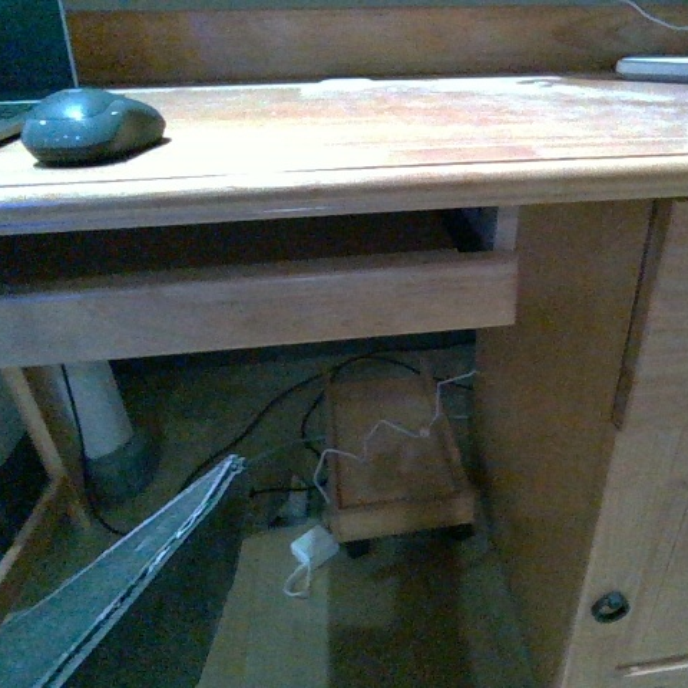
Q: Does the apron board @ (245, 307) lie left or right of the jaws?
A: For alignment with the apron board @ (245, 307), the direction of travel is left.
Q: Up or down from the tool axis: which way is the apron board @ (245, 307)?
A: In the gripper's frame, pointing straight at the apron board @ (245, 307) requires the gripper to move down.
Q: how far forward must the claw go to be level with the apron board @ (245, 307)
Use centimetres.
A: The approach-axis offset between the TCP and the apron board @ (245, 307) is 21.8 centimetres.
